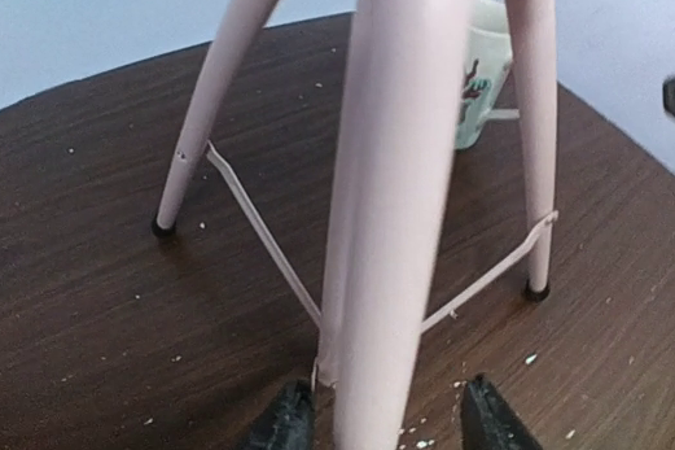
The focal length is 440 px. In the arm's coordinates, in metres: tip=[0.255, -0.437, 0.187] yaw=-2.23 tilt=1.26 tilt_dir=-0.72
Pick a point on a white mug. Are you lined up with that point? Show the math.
White mug: pixel (489, 61)
Going straight down, the gripper lands at: (388, 400)
Gap right in the picture ≈ 0.096 m
Gap up in the picture ≈ 0.296 m
Picture right, in the arm's axes = (cos(yaw), sin(yaw)) = (cos(-2.23), sin(-2.23)) = (-0.612, -0.790)
Picture up, in the arm's axes = (-sin(yaw), cos(yaw)) = (0.790, -0.612)
Move = gap right · picture right + gap up · picture up = 0.096 · (-0.612, -0.790) + 0.296 · (0.790, -0.612) = (0.175, -0.257) m
Goal = tip + move = (0.255, -0.437) + (0.175, -0.257) = (0.430, -0.694) m
Distance to move = √(0.175² + (-0.257)²) = 0.311 m
Lined up (within 0.02 m)? 0.311 ≥ 0.02, so no
